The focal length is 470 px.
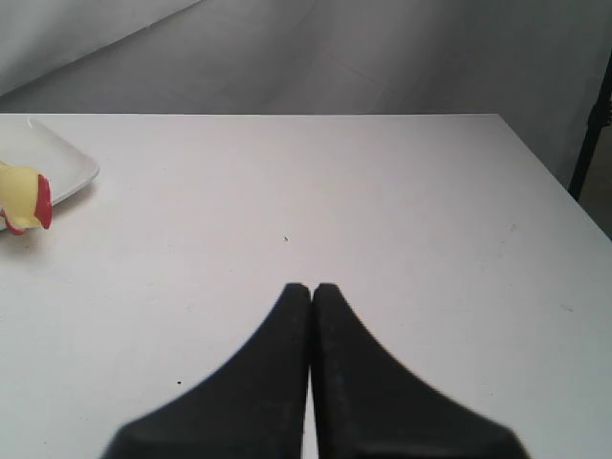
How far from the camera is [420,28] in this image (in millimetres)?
792

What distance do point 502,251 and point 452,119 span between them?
288 mm

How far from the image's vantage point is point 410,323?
0.35 meters

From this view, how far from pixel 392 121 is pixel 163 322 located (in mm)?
426

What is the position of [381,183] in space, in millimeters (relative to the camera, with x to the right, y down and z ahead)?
(84, -29, 516)

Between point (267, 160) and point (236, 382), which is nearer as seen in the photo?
point (236, 382)

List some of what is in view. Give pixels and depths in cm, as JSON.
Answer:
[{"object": "plate", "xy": [57, 158], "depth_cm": 53.2}, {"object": "dark stand leg", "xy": [592, 129], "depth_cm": 84.0}]

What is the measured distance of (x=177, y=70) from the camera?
0.84 metres

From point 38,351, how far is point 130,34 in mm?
628

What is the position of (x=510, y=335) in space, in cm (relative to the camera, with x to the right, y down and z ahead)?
(14.9, 9.1, 34.6)

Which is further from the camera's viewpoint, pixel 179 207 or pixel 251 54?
pixel 251 54

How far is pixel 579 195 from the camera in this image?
0.91 metres

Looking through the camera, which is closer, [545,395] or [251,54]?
[545,395]

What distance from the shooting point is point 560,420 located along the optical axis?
29.1 cm

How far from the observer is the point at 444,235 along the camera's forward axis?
1.447 feet

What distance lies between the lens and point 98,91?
85.7cm

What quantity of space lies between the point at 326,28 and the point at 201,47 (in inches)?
8.57

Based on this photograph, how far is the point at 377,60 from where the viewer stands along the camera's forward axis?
32.47 inches
